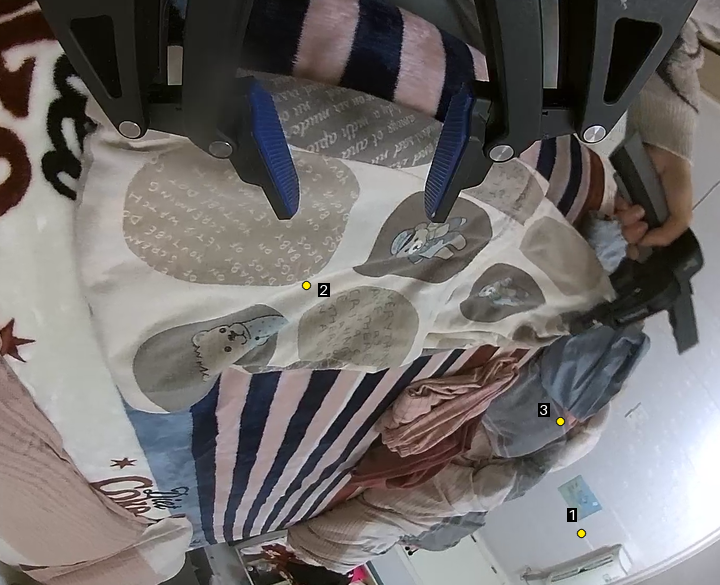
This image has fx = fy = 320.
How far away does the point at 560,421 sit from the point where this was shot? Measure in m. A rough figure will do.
0.66

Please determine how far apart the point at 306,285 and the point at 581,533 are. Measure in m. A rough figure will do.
3.28

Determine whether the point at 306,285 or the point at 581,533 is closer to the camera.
point at 306,285

